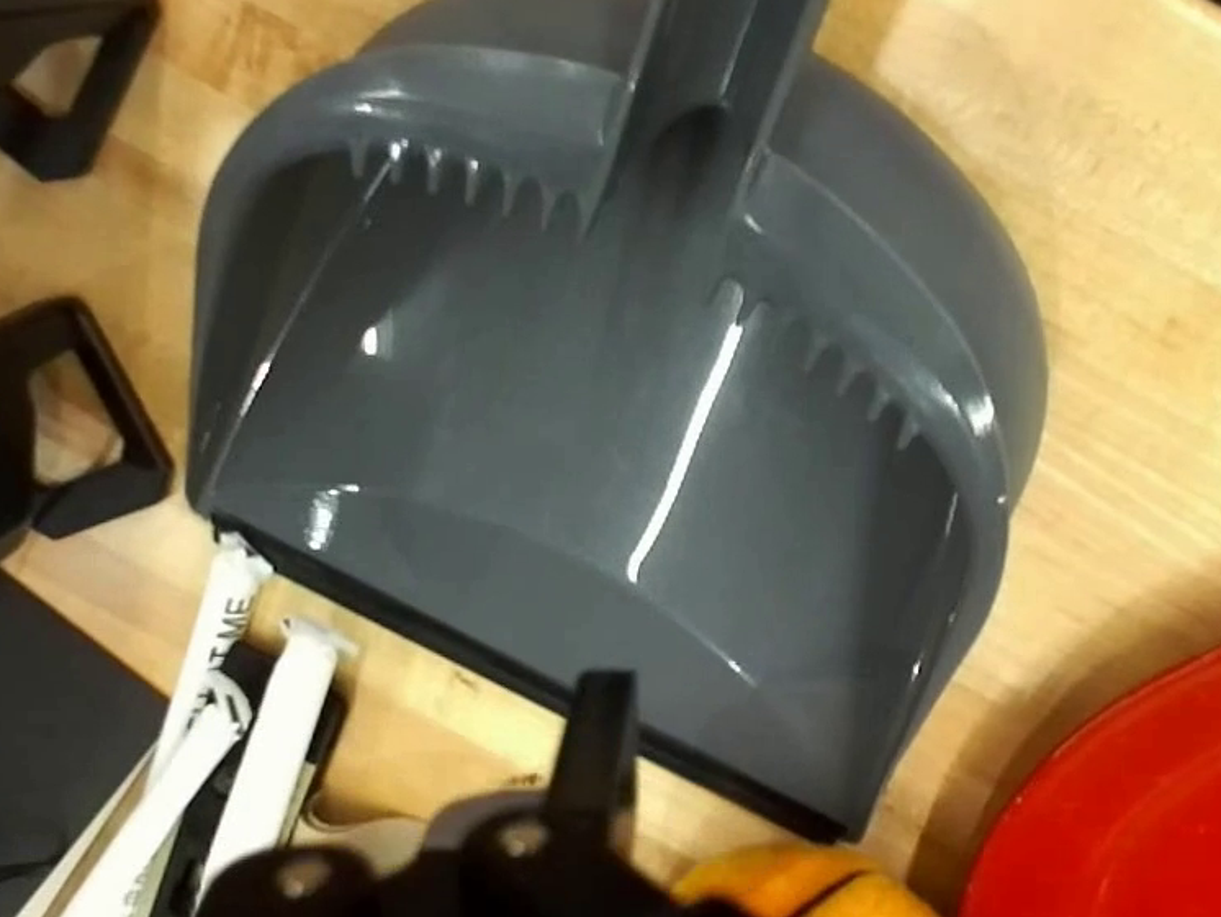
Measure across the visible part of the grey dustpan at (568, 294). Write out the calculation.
Real size ≈ 18.6 cm
Edge pixels: (246, 132), (1006, 515)
Size in the image = √((1006 − 246)² + (515 − 132)²) = 851 px
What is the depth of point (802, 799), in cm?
38.1
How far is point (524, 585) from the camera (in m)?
0.368
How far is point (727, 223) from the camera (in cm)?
24.1
